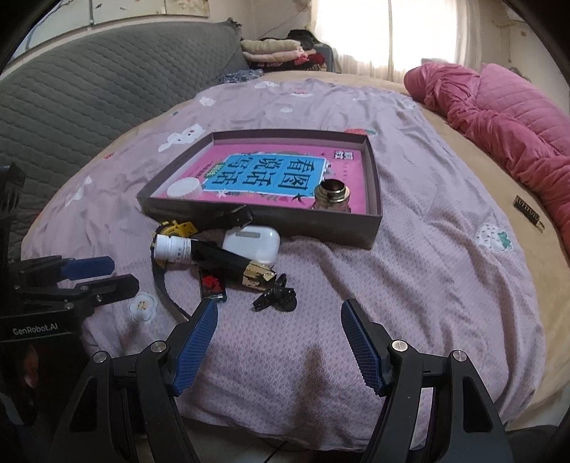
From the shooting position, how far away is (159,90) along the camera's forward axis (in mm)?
739

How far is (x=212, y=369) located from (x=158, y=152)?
1.545 ft

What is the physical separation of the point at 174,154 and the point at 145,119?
614 millimetres

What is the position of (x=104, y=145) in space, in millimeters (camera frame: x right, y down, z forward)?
(-661, -371, 559)

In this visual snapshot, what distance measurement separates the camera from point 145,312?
173 mm

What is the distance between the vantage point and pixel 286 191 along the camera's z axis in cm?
26.8

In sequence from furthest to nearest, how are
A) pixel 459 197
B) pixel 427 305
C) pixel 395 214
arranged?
pixel 459 197
pixel 395 214
pixel 427 305

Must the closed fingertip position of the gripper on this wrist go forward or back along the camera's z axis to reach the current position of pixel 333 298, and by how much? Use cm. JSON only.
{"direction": "forward", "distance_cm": 5.1}

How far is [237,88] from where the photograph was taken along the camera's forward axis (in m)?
0.795

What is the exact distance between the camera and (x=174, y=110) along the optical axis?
0.750 metres

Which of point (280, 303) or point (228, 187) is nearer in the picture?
point (280, 303)

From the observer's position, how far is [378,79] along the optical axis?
114.6cm

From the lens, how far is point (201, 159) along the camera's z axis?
1.195 feet

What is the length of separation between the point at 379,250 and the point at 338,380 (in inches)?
5.11

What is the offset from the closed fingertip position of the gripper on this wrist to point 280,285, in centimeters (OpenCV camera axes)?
(-0.1, -0.2, 5.4)

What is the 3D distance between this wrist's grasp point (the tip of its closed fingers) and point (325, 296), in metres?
0.066

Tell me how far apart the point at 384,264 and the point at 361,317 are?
0.357 ft

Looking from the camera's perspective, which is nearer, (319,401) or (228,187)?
(319,401)

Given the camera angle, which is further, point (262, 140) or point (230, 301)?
point (262, 140)

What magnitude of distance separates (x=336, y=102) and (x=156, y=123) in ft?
2.011

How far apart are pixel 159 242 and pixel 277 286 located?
0.399ft

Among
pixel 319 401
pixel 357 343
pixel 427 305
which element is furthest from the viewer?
pixel 427 305

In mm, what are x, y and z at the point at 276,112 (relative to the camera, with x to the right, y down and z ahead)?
(-13, -362, 525)

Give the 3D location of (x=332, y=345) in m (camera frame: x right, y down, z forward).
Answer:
(0.038, 0.076, 0.150)

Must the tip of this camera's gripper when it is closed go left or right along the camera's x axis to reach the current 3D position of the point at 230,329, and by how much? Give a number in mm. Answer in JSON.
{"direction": "left", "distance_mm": 41}

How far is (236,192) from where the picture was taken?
27.4cm

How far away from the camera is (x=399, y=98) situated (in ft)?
2.094
